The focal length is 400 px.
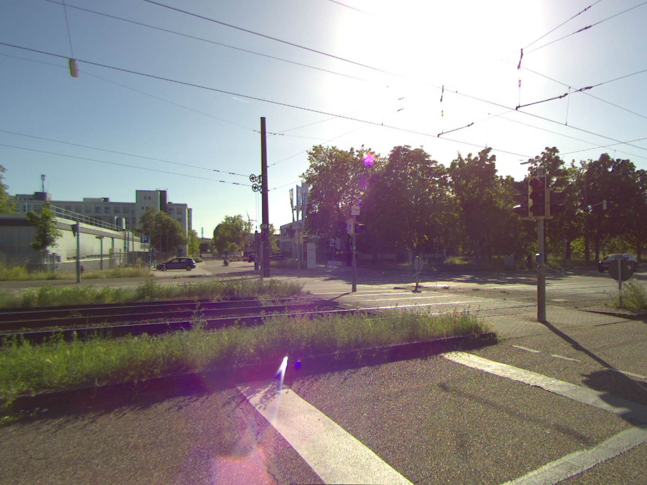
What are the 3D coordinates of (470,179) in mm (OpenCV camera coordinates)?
(15998, -6641, 42882)

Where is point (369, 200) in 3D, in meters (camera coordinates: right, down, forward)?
(4.95, -4.36, 42.64)

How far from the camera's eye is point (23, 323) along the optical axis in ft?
26.6

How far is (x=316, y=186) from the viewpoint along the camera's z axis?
199 ft

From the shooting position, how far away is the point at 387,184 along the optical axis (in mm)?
40925

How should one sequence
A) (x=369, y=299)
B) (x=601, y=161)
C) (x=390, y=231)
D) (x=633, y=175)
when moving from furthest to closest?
1. (x=633, y=175)
2. (x=601, y=161)
3. (x=390, y=231)
4. (x=369, y=299)

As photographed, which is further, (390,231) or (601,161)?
(601,161)

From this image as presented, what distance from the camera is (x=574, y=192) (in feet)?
149

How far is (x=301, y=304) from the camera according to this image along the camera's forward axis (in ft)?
36.4

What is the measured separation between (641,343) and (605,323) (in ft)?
6.10

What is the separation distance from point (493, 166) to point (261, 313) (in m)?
37.5

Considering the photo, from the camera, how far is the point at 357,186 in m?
55.8

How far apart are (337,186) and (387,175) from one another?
13443 millimetres

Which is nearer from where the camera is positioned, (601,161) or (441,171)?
(441,171)

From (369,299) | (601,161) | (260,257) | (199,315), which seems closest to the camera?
(199,315)

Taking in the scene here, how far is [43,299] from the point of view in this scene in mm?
10524

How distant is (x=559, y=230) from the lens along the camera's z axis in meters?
48.5

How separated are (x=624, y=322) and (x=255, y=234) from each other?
77.2 ft

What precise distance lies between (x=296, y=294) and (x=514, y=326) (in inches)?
288

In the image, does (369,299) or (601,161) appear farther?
(601,161)

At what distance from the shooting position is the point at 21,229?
127 ft

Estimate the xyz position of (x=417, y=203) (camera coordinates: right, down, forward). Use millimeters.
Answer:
(9322, -3703, 39170)

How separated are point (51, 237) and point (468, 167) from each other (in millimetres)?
34642
